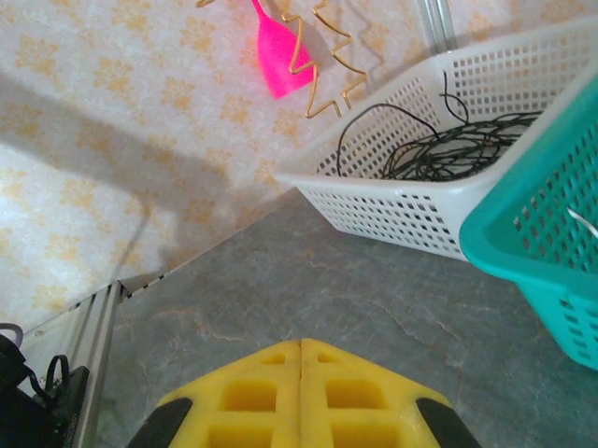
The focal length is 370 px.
Work out how far the spot at pixel <485, 247> is from the camera's viewpoint.
0.179 m.
So how far away from us is the spot at pixel <455, 236> in this picture?
0.288 m.
I need to know: is the spot at pixel <557, 108> nearer the camera than the spot at pixel <121, 169> is? (Y/N)
Y.
How far is the spot at pixel <408, 64> from me, looking through this camera?
0.693 m.
Range to the spot at pixel <163, 288>?
0.532 m.
